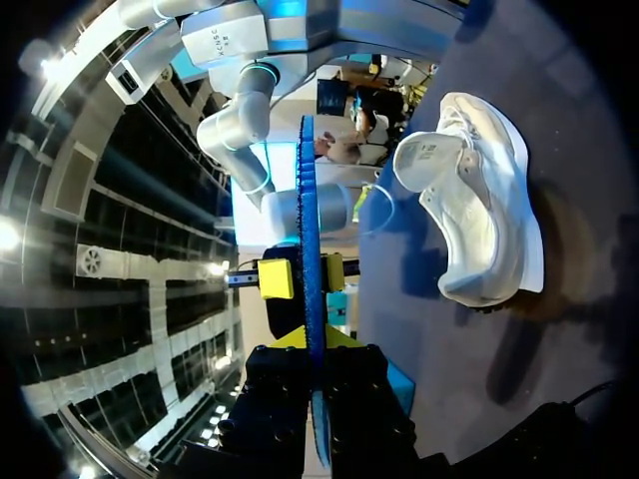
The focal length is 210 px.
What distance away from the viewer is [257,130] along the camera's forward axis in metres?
0.431

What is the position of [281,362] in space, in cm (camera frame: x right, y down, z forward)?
(-1.4, 4.7, 7.3)

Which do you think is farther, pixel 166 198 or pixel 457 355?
pixel 166 198

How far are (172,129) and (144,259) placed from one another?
314.7cm

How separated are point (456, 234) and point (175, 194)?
18.200ft

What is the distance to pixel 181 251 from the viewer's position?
14.928 feet

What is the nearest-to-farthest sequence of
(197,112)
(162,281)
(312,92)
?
(312,92) < (162,281) < (197,112)

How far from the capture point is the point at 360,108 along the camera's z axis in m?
1.848

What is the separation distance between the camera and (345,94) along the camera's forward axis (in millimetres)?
2002

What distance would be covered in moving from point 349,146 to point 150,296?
470.2 centimetres

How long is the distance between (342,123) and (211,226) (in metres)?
4.970

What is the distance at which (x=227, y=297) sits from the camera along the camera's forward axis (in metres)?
6.477

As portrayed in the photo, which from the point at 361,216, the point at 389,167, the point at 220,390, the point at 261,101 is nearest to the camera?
the point at 261,101

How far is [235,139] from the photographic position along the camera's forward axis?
43.1cm

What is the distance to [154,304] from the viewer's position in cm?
350.0

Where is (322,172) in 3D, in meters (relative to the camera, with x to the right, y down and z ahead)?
(0.054, -0.756, 2.120)

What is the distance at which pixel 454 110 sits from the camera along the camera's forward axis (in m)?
0.181

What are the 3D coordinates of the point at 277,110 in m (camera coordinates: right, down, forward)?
(-0.561, -1.851, 2.452)

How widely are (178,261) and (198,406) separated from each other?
4368 mm

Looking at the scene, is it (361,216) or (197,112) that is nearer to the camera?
(361,216)

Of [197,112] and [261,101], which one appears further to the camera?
[197,112]

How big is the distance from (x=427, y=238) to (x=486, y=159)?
28.2 centimetres

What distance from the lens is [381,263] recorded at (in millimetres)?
716
